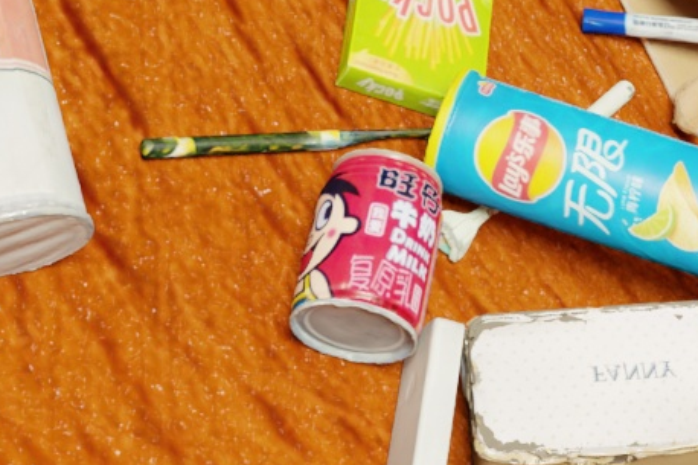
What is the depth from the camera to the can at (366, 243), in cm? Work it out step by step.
Edges: (396, 153), (344, 359)
Real span across the line of sight: about 10.9 cm
Apparent span = sqrt((396 - 344)^2 + (359 - 153)^2) = 212 px
Focal length: about 1400 px
Distance = focal length * real span / apparent span = 1400 * 10.9 / 212 = 72.0 cm
